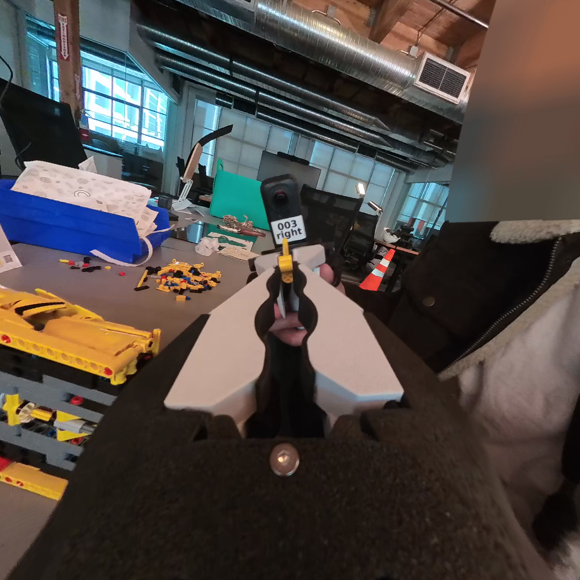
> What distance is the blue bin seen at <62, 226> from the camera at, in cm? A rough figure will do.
The blue bin seen at <62, 226> appears at a camera distance of 48 cm.
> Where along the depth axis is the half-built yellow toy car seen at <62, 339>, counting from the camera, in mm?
Measured from the camera, the half-built yellow toy car seen at <62, 339> is 142 mm away.
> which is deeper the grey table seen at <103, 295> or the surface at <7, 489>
Comparing the grey table seen at <103, 295> with the surface at <7, 489>, the object at greater depth is the grey table seen at <103, 295>.
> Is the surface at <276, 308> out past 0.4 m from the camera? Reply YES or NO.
NO
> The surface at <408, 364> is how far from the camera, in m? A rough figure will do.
Relative to the camera, the surface at <408, 364> sits at a depth of 0.08 m.
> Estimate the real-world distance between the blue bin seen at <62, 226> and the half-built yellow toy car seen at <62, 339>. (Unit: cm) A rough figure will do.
The straight-line distance between the blue bin seen at <62, 226> and the half-built yellow toy car seen at <62, 339> is 49 cm.
